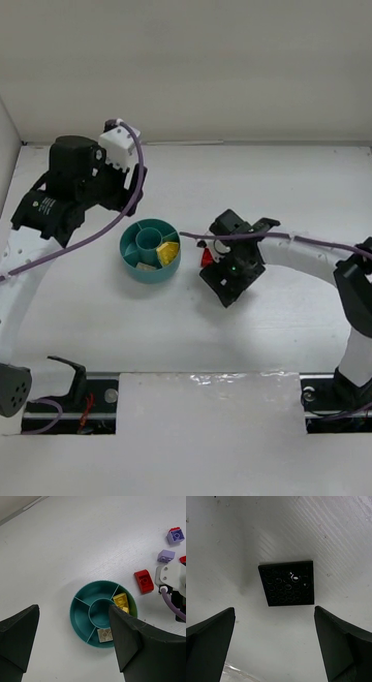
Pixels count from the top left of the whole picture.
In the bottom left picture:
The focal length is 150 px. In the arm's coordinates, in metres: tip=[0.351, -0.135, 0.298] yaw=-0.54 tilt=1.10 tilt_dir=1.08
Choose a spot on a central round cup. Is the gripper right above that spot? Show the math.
Central round cup: at (99, 612)
Spot straight below the gripper: (86, 617)
Error right in the picture: about 0.031 m
Error up in the picture: about 0.012 m
Picture right, in the arm's axes = (cos(yaw), sin(yaw)) = (cos(-0.54), sin(-0.54)) = (0.858, -0.514)
Picture up, in the arm's axes = (-sin(yaw), cos(yaw)) = (0.514, 0.858)
Move = error right * picture right + error up * picture up = 0.031 * (0.858, -0.514) + 0.012 * (0.514, 0.858) = (0.033, -0.006) m
Goal = tip + move = (0.351, -0.135) + (0.033, -0.006) = (0.384, -0.141) m
Distance to move = sqrt(0.033^2 + (-0.006)^2) = 0.034 m
Lined up (within 0.02 m)? 0.034 >= 0.02, so no
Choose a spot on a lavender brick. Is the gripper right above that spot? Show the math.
Lavender brick: at (166, 556)
Spot straight below the gripper: (86, 617)
Error right in the picture: about 0.213 m
Error up in the picture: about 0.156 m
Picture right, in the arm's axes = (cos(yaw), sin(yaw)) = (cos(-0.54), sin(-0.54)) = (0.858, -0.514)
Picture up, in the arm's axes = (-sin(yaw), cos(yaw)) = (0.514, 0.858)
Move = error right * picture right + error up * picture up = 0.213 * (0.858, -0.514) + 0.156 * (0.514, 0.858) = (0.263, 0.024) m
Goal = tip + move = (0.351, -0.135) + (0.263, 0.024) = (0.614, -0.111) m
Distance to move = sqrt(0.263^2 + 0.024^2) = 0.264 m
Lined up (within 0.02 m)? 0.264 >= 0.02, so no
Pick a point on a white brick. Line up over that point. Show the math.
White brick: at (105, 634)
Spot straight below the gripper: (86, 617)
Error right in the picture: about 0.046 m
Error up in the picture: about -0.042 m
Picture right, in the arm's axes = (cos(yaw), sin(yaw)) = (cos(-0.54), sin(-0.54)) = (0.858, -0.514)
Picture up, in the arm's axes = (-sin(yaw), cos(yaw)) = (0.514, 0.858)
Move = error right * picture right + error up * picture up = 0.046 * (0.858, -0.514) + (-0.042) * (0.514, 0.858) = (0.018, -0.060) m
Goal = tip + move = (0.351, -0.135) + (0.018, -0.060) = (0.369, -0.195) m
Distance to move = sqrt(0.018^2 + (-0.060)^2) = 0.063 m
Lined up before moving (within 0.02 m)? 0.063 >= 0.02, so no
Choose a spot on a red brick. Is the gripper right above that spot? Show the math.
Red brick: at (143, 581)
Spot straight below the gripper: (86, 617)
Error right in the picture: about 0.157 m
Error up in the picture: about 0.096 m
Picture right, in the arm's axes = (cos(yaw), sin(yaw)) = (cos(-0.54), sin(-0.54)) = (0.858, -0.514)
Picture up, in the arm's axes = (-sin(yaw), cos(yaw)) = (0.514, 0.858)
Move = error right * picture right + error up * picture up = 0.157 * (0.858, -0.514) + 0.096 * (0.514, 0.858) = (0.184, 0.002) m
Goal = tip + move = (0.351, -0.135) + (0.184, 0.002) = (0.535, -0.133) m
Distance to move = sqrt(0.184^2 + 0.002^2) = 0.184 m
Lined up (within 0.02 m)? 0.184 >= 0.02, so no
